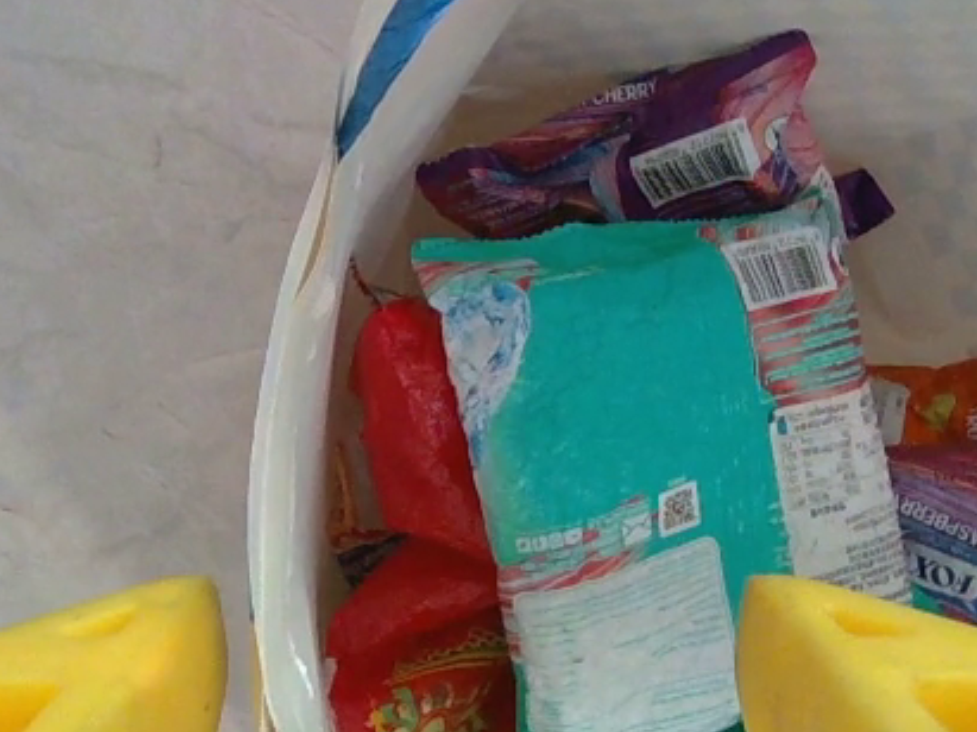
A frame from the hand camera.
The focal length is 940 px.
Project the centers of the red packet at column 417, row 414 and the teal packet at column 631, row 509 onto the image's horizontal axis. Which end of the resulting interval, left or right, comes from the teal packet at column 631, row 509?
Right

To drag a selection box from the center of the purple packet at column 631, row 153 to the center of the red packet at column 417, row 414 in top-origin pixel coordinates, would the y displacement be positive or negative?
Positive

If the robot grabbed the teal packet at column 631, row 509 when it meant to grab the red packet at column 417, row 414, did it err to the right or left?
Right

